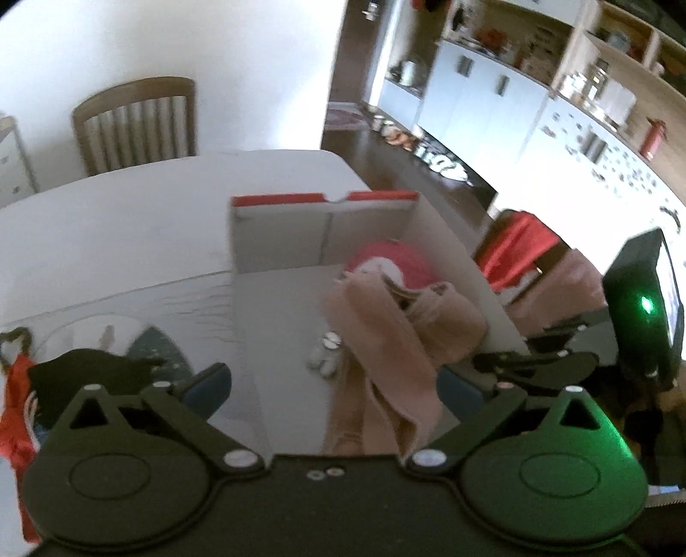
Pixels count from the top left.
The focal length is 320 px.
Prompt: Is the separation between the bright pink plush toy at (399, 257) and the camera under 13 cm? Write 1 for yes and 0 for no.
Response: 0

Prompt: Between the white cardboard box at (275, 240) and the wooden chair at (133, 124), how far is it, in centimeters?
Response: Just about 91.0 cm.

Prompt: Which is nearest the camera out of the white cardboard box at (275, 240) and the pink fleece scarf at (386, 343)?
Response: Should be the pink fleece scarf.

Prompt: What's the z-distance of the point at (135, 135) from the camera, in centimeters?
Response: Its depth is about 81.0 cm.

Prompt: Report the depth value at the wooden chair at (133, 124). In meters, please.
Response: Maybe 0.778 m.

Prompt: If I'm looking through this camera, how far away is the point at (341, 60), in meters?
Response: Around 2.246 m.

